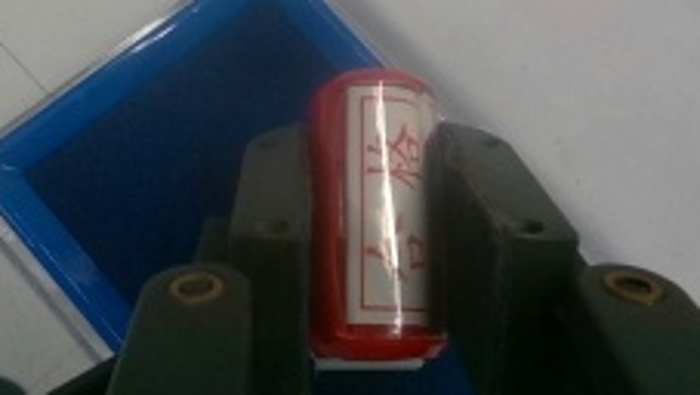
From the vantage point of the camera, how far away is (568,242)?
75 millimetres

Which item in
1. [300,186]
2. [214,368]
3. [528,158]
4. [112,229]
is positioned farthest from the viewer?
[528,158]

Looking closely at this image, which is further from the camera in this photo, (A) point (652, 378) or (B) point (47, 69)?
(B) point (47, 69)

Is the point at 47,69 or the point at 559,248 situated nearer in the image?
the point at 559,248

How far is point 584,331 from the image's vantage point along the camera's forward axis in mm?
70

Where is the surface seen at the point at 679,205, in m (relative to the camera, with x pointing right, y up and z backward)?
(0.085, -0.002, -0.179)

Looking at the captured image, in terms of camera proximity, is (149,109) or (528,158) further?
(528,158)

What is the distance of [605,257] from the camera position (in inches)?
6.77

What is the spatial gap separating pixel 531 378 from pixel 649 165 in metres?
0.12

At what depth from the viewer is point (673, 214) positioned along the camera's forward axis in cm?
17.8

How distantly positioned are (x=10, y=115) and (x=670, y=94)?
169 millimetres

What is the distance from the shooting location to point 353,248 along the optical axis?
0.09 m

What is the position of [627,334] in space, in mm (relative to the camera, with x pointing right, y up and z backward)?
(26, -13, -66)

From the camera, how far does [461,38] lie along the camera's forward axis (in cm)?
17.5

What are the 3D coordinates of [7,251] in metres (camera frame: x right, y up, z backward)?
(-0.074, -0.012, -0.142)

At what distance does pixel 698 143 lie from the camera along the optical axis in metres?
0.18

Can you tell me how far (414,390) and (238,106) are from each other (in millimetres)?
70

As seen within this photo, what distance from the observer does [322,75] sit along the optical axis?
0.490 ft

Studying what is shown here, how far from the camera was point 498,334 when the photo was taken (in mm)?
77

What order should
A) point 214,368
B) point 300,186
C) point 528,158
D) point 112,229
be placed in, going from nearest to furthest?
point 214,368, point 300,186, point 112,229, point 528,158

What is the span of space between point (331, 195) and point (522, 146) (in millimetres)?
94

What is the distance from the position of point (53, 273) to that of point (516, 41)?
0.416 feet
